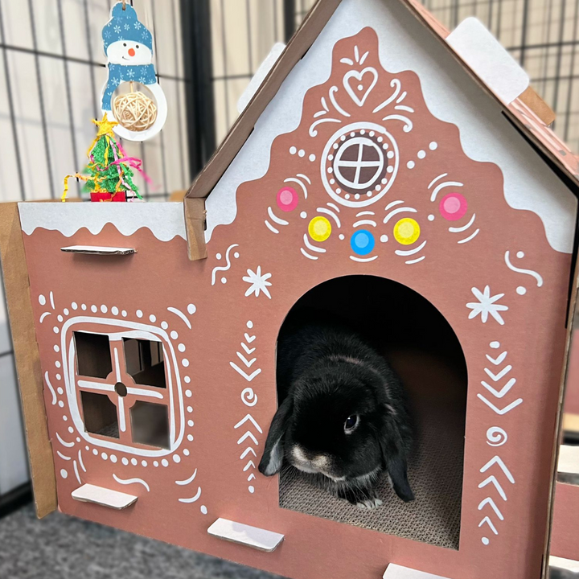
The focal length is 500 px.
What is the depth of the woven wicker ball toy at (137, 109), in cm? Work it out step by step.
Opposite edges: (117, 95), (151, 126)
Real size ≈ 7.0 cm
Apparent size = √((151 - 117)² + (126 - 95)²) = 46 px
Distance from the camera = focal length · real size / apparent size = 500 · 7.0 / 46 = 76.1 cm
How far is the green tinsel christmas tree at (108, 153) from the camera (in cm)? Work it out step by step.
Opposite edges: (105, 114), (104, 201)
Real size ≈ 13.5 cm
Apparent size = √((105 - 104)² + (201 - 114)²) = 87 px
Distance from the camera = focal length · real size / apparent size = 500 · 13.5 / 87 = 77.6 cm
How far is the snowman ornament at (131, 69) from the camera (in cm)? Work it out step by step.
Opposite edges: (132, 6), (132, 141)
Real size ≈ 20.6 cm
Apparent size = 141 - 6 = 135 px
Distance from the camera = focal length · real size / apparent size = 500 · 20.6 / 135 = 76.3 cm
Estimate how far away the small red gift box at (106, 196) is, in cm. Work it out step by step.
Opposite edges: (90, 196), (126, 196)
Real size ≈ 5.6 cm
Apparent size = 126 - 90 = 36 px
Distance from the camera = focal length · real size / apparent size = 500 · 5.6 / 36 = 77.8 cm
